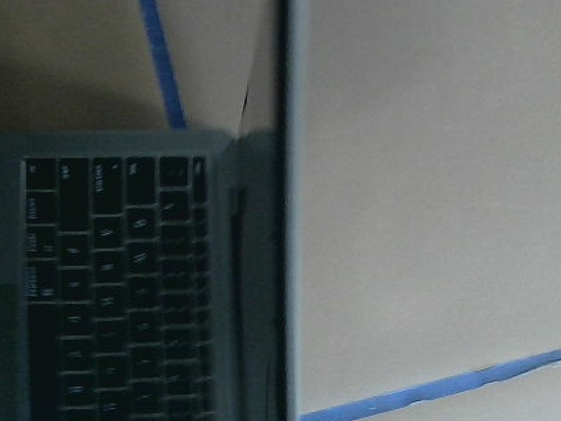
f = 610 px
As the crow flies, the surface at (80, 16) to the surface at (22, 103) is 2.4 inches.
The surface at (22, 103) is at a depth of 13.7 inches.
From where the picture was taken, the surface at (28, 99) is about 13.8 inches away.
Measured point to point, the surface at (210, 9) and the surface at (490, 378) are 10.6 inches apart.
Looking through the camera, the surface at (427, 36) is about 14.6 inches away.
